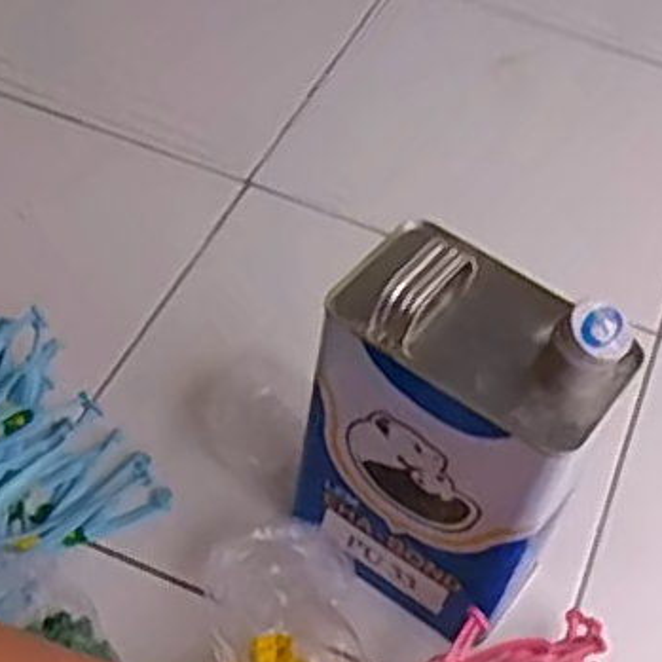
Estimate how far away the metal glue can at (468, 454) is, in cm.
72.6
